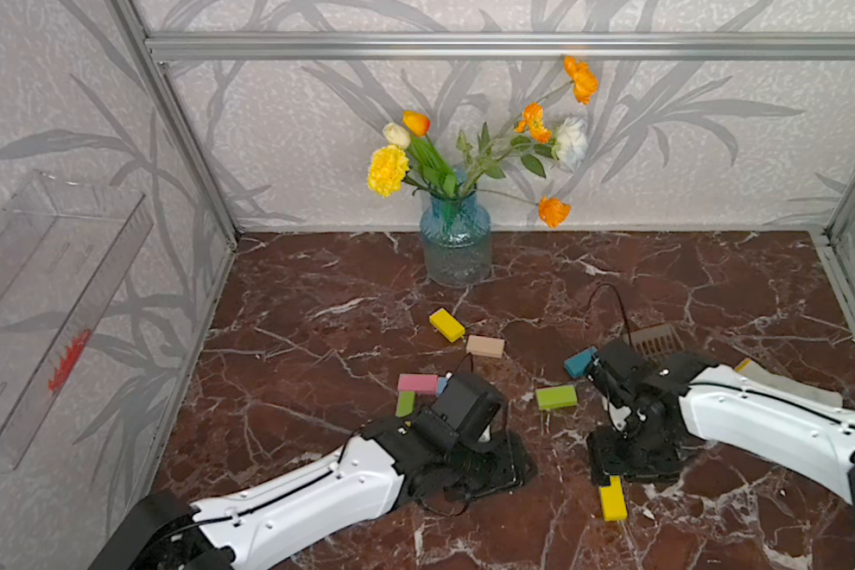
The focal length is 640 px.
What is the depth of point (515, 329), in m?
1.10
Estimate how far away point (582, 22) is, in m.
0.96
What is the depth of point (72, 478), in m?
0.84
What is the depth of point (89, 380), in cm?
87.2
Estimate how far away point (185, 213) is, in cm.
112.3
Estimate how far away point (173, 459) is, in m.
0.94
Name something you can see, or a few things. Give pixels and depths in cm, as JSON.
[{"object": "tan wooden block", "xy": [480, 346], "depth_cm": 105.9}, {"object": "artificial flower bouquet", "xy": [402, 161], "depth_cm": 92.4}, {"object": "blue glass vase", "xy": [456, 234], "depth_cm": 105.9}, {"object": "yellow block near vase", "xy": [443, 320], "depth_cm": 109.2}]
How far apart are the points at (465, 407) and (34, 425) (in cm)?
41.6
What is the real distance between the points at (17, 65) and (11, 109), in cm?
5.6
